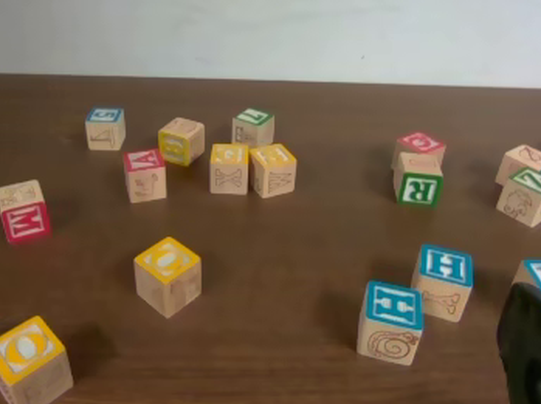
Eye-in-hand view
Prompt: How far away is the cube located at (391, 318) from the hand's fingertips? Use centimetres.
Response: approx 20.7 centimetres

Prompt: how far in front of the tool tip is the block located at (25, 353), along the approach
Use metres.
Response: 0.107 metres.

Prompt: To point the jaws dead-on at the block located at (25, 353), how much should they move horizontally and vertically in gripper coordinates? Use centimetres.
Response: The gripper should go 9.6 centimetres left and 13.0 centimetres down.

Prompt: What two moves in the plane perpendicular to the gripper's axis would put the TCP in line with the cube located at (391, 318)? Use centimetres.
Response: Aligning the claw with the cube located at (391, 318) in the gripper's own frame takes 9.3 centimetres right and 13.0 centimetres down.

